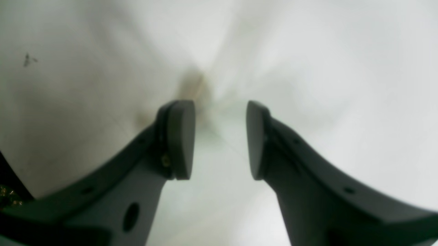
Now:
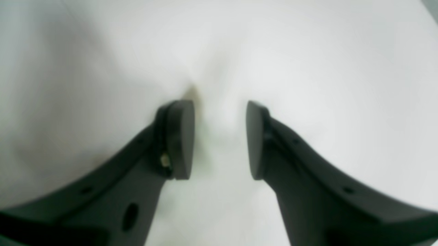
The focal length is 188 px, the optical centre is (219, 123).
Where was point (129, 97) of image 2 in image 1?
[219, 72]
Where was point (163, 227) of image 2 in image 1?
[251, 180]
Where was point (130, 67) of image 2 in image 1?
[218, 45]
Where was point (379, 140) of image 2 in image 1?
out of view
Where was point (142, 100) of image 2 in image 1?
[229, 74]
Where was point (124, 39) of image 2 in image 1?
[212, 19]
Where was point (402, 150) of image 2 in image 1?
out of view
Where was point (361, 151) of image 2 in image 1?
out of view
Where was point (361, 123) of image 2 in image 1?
out of view
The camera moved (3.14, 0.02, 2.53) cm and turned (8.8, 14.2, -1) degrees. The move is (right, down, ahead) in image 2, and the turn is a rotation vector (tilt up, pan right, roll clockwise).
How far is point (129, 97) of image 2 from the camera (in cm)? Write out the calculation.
In image 1: (219, 72)
Lens distortion: small
Without the rotation = (219, 72) rotated by (-8.8, -14.2, 1) degrees = (173, 101)
Parallax in x = 173 - 129 = 44 px
Pixels from centre = 173 - 219 = -46 px
Depth = (focal length · move right - pixels from centre · move ahead) / parallax = (188 · 3.14 - (-46) · 2.53) / 44 = (590.32 - (-116.38)) / 44 = 706.7 / 44 = 16.1 cm
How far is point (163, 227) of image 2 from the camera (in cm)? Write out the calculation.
In image 1: (251, 180)
Lens distortion: small
Without the rotation = (251, 180) rotated by (-8.8, -14.2, 1) degrees = (203, 213)
Parallax in x = 203 - 163 = 40 px
Pixels from centre = 203 - 219 = -16 px
Depth = (focal length · move right - pixels from centre · move ahead) / parallax = (188 · 3.14 - (-16) · 2.53) / 40 = (590.32 - (-40.48)) / 40 = 630.8 / 40 = 15.8 cm
